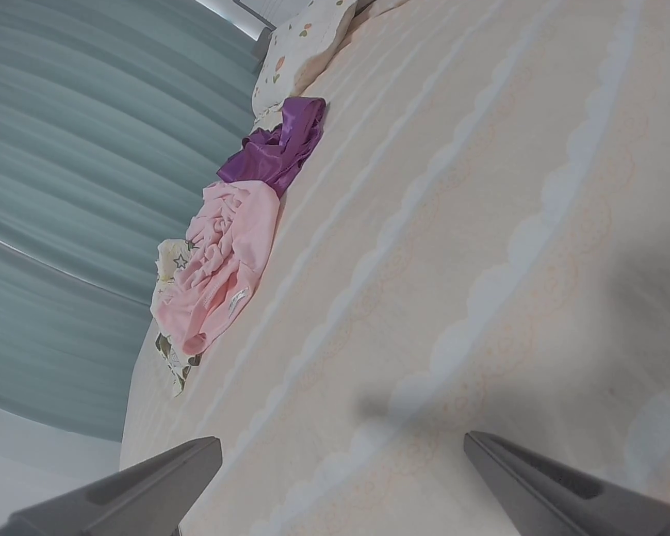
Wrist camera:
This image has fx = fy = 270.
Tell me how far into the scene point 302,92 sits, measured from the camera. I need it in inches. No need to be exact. 24 in
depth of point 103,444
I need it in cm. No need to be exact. 164 cm
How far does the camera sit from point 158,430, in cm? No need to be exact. 40 cm
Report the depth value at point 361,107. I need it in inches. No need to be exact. 12 in
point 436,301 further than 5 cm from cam yes
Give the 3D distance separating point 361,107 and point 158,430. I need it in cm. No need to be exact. 63 cm
